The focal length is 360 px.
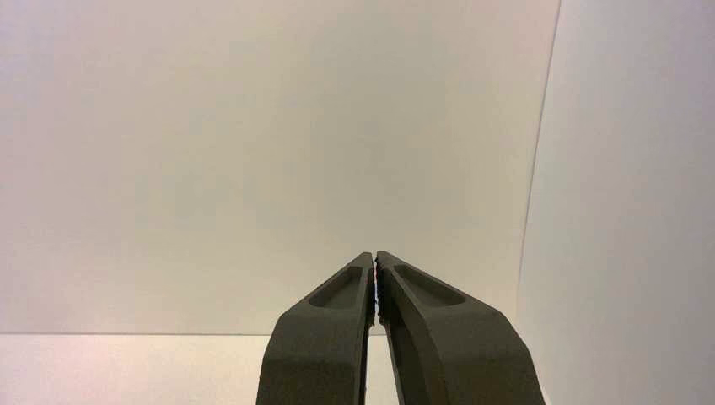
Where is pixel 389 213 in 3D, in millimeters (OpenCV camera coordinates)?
(48, 11, 463)

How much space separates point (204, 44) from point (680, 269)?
51.4cm

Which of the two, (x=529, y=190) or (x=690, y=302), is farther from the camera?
(x=529, y=190)

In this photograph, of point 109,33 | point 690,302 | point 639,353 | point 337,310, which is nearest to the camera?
point 337,310

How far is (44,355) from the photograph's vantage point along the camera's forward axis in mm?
486

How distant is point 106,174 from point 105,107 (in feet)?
0.27

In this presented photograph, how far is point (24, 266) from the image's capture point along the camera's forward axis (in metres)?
0.48

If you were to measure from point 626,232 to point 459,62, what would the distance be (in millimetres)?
245

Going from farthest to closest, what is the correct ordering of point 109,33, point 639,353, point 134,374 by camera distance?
point 134,374 > point 109,33 > point 639,353

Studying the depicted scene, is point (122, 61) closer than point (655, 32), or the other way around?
point (655, 32)

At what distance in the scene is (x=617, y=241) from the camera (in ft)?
1.15

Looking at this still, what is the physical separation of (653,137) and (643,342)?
18.9cm

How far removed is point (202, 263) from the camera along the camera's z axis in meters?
0.48

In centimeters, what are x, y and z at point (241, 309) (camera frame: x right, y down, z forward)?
(-15.6, 14.8, 50.5)

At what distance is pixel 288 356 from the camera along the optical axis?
0.07 meters

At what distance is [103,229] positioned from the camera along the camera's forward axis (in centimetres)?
46.7

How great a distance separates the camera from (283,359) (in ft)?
0.23

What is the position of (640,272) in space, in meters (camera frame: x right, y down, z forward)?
(0.268, 0.063, 0.330)

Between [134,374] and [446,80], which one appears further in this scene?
[134,374]

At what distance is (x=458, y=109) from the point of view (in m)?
0.43

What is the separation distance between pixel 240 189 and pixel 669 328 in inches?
18.08

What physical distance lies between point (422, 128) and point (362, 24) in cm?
13.6

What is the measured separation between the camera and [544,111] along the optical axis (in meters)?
0.42
